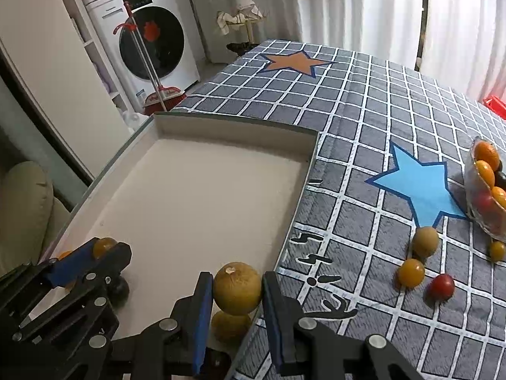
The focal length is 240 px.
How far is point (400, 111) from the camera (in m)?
0.257
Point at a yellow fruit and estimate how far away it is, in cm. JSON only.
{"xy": [426, 236], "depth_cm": 14.4}
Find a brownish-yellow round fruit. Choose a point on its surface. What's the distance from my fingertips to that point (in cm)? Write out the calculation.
Where the fingertips would meet: pixel (237, 285), depth ≈ 12.9 cm
Brownish-yellow round fruit: pixel (236, 291), depth ≈ 10.5 cm
Forward = object depth − fingertip depth = 10.5 − 12.9 = -2.4 cm
Right of the fingertips ≈ -0.1 cm
Down from the fingertips ≈ -0.4 cm
Distance = √(forward² + right² + down²) = √((-2.4)² + (-0.1)² + (-0.4)²) = 2.4 cm
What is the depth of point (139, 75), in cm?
107.4
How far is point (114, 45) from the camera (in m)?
0.853
